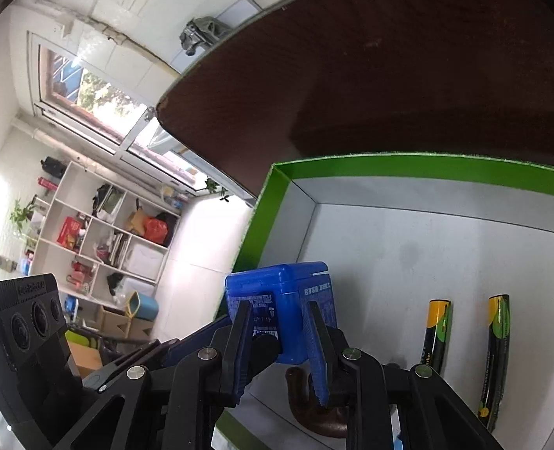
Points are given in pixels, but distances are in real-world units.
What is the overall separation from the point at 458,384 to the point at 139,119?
4.643 feet

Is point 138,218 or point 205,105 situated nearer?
point 205,105

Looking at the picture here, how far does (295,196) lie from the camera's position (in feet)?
0.687

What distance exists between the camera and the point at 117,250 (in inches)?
63.55

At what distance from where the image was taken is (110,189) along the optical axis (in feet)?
5.128

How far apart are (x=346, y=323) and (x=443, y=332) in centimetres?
7.4

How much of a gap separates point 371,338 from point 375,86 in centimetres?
16.1

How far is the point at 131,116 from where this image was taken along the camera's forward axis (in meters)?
1.225

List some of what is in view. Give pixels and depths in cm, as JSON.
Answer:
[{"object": "tray", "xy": [434, 167], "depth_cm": 11.4}]

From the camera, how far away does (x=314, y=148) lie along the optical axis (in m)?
0.181

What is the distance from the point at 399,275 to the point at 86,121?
6.432 ft

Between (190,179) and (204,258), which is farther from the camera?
(190,179)

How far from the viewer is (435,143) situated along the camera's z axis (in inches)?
4.89

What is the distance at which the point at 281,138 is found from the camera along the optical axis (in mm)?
183

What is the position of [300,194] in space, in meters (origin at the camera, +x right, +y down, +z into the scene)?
(0.020, -0.028, 0.213)

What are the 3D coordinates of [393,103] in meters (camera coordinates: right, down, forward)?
(0.065, -0.070, 0.114)

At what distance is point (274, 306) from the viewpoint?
120 mm

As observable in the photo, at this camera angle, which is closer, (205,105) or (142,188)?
(205,105)
